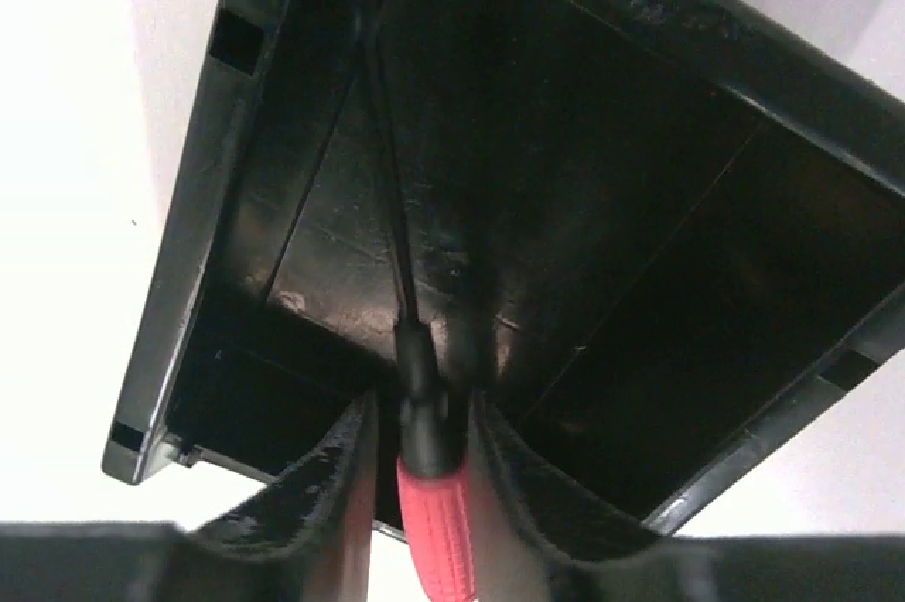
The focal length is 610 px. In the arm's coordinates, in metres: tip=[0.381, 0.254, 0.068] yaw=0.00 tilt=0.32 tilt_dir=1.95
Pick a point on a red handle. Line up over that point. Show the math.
Red handle: at (437, 530)
Spot straight below the gripper: (425, 402)
Offset right in the image ≈ 0.004 m
Offset up in the image ≈ -0.032 m
Image right, in the arm's axes = (cos(yaw), sin(yaw)) = (cos(0.00), sin(0.00)) = (1.000, 0.000)
Image up, in the arm's axes = (-sin(yaw), cos(yaw)) = (0.000, 1.000)
Move = offset right * image right + offset up * image up = 0.004 * (1.000, 0.000) + (-0.032) * (0.000, 1.000) = (0.004, -0.032) m
New position = tip + move = (0.381, 0.254) + (0.004, -0.032) = (0.385, 0.222) m
Distance to move = sqrt(0.004^2 + (-0.032)^2) = 0.032 m
Already lined up (within 0.02 m)? 0.032 >= 0.02, so no
